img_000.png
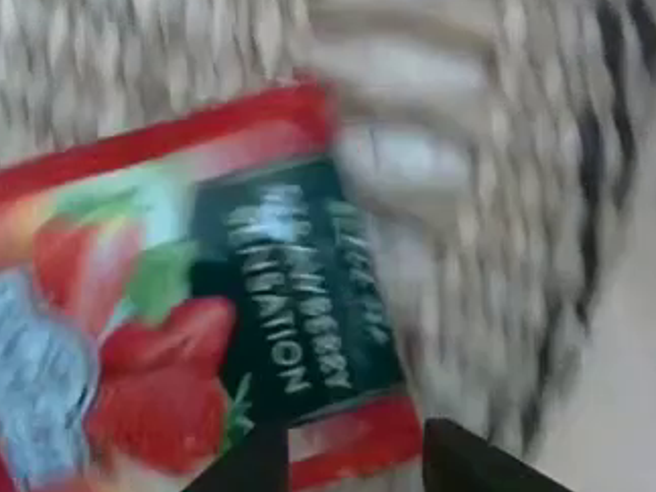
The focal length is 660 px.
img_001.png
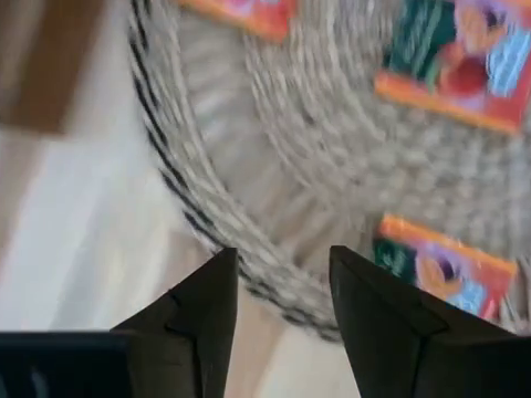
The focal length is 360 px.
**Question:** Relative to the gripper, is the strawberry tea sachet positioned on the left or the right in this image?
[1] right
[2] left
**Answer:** [1] right

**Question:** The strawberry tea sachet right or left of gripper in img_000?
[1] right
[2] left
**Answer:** [2] left

